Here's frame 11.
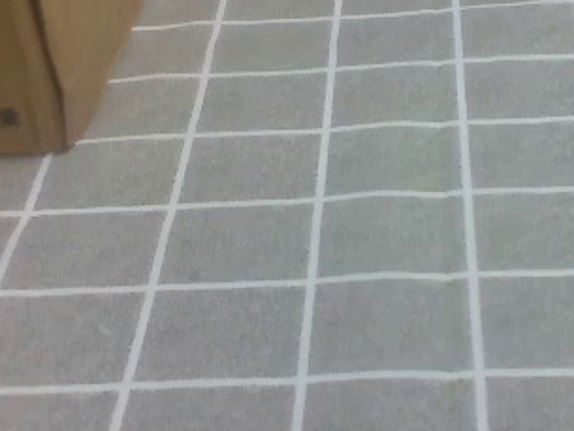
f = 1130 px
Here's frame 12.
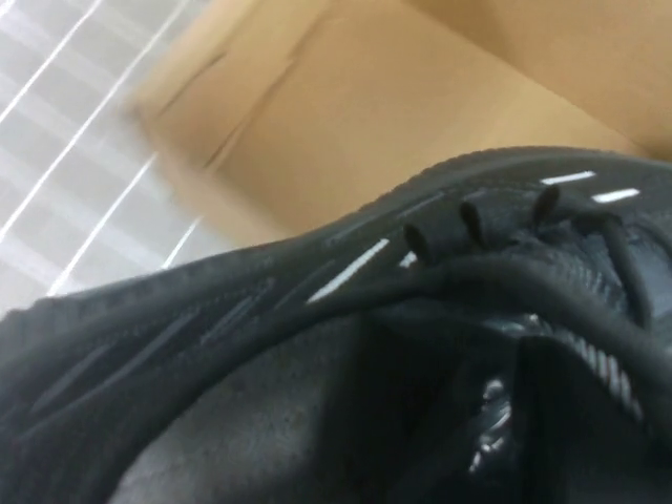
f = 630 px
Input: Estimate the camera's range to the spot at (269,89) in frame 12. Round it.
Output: ~17 inches
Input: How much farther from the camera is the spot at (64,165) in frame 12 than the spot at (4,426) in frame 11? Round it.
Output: 4 inches
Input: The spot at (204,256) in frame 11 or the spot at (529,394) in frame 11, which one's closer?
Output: The spot at (529,394) in frame 11
